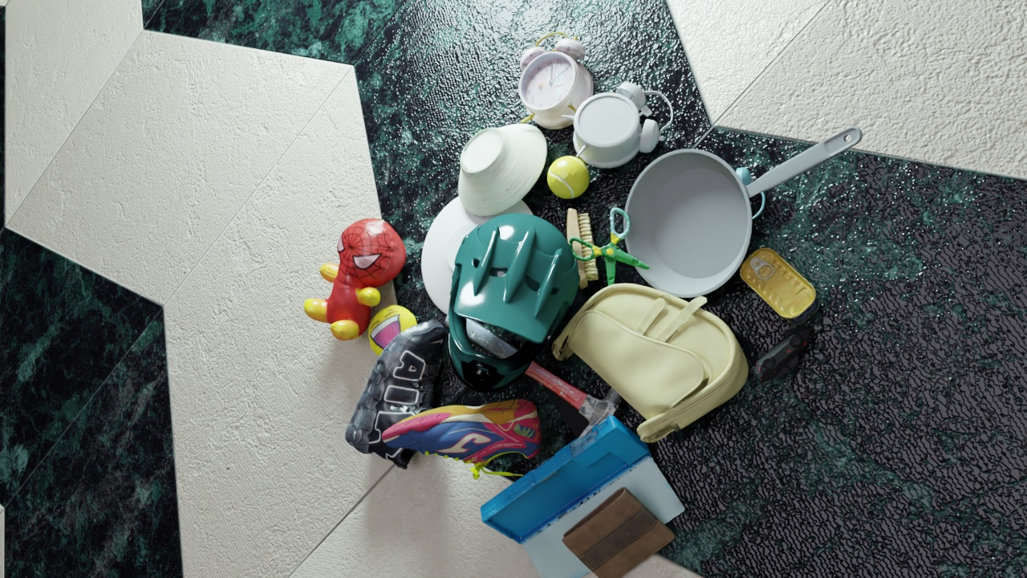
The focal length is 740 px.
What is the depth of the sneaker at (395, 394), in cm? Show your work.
Edge pixels: (435, 319), (380, 457)
True size parallel to the image plane ≈ 23.8 cm
Apparent size = √((435 - 380)² + (457 - 319)²) = 149 px
Depth = focal length × true size / apparent size = 740 × 23.8 / 149 = 118.2 cm
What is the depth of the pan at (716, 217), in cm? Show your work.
Edge pixels: (853, 127), (692, 297)
True size parallel to the image plane ≈ 30.3 cm
Apparent size = √((853 - 692)² + (297 - 127)²) = 234 px
Depth = focal length × true size / apparent size = 740 × 30.3 / 234 = 95.8 cm
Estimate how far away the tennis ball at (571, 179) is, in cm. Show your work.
Edge pixels: (568, 155), (568, 199)
True size parallel to the image plane ≈ 6.8 cm
Apparent size = 199 - 155 = 44 px
Depth = focal length × true size / apparent size = 740 × 6.8 / 44 = 114.4 cm
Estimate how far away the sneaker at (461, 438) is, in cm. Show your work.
Edge pixels: (383, 443), (541, 429)
True size parallel to the image plane ≈ 23.1 cm
Apparent size = √((541 - 383)² + (443 - 429)²) = 159 px
Depth = focal length × true size / apparent size = 740 × 23.1 / 159 = 107.5 cm
